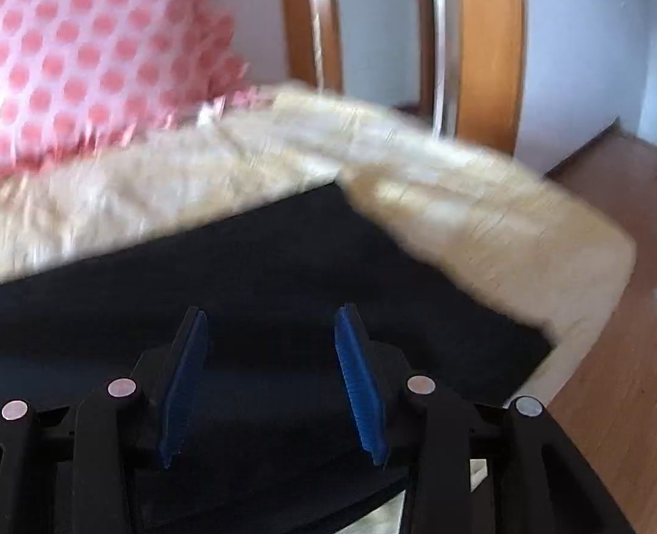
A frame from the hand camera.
Give a pixel on the cream-and-tan blanket, and its distance along the optical axis in cm. It may not be in the frame, in which case answer 'none'.
Answer:
(249, 185), 26.8 centimeters
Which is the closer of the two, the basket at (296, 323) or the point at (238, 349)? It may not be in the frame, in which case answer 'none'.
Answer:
none
